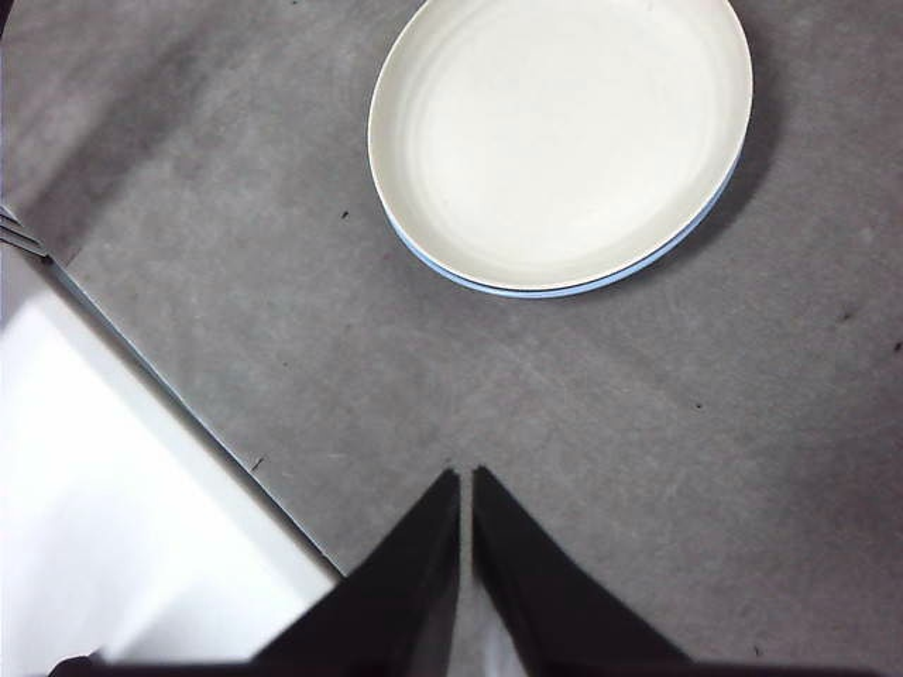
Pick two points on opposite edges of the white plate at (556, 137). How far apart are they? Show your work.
Physical size ~ 19.7 cm
Edges: (368, 148), (740, 148)
Size in the image = 740 - 368 = 372 px
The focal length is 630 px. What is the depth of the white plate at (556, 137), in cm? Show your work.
Depth = focal length * physical size / size in the image = 630 * 19.7 / 372 = 33.4 cm
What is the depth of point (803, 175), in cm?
31.8
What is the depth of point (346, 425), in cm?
35.5
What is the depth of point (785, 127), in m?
0.327
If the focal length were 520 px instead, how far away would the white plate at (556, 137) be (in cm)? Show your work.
Depth = focal length * physical size / size in the image = 520 * 19.7 / 372 = 27.5 cm
